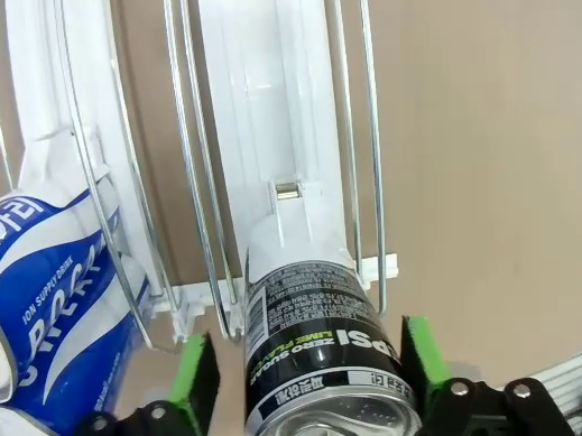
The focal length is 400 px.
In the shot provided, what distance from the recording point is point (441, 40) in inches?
8.31

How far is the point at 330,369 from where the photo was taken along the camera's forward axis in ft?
0.353

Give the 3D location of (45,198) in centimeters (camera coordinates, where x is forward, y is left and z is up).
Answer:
(15.0, 10.4, 0.9)

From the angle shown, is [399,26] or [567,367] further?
[567,367]

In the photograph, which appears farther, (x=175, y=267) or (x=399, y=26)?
(x=175, y=267)

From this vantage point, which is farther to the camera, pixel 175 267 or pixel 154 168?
pixel 175 267

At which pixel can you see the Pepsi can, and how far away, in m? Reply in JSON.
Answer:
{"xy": [323, 348], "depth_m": 0.116}

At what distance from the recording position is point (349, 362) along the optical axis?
110 mm

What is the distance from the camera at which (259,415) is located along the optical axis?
10.6 centimetres

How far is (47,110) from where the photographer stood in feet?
0.649

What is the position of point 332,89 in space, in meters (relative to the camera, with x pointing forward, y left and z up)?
(0.215, -0.023, 0.071)

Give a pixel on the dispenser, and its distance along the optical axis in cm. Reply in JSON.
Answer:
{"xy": [268, 85], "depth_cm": 20.7}

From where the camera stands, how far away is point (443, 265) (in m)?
0.262

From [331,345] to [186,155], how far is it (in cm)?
14.3

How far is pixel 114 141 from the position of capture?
20.8 centimetres

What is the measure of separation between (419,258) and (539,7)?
0.625 feet

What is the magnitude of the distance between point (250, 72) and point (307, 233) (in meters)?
0.090

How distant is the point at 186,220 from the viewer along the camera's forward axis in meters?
0.232

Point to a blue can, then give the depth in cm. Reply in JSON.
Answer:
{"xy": [33, 280], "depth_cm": 11.8}

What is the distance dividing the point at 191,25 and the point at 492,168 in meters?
0.203
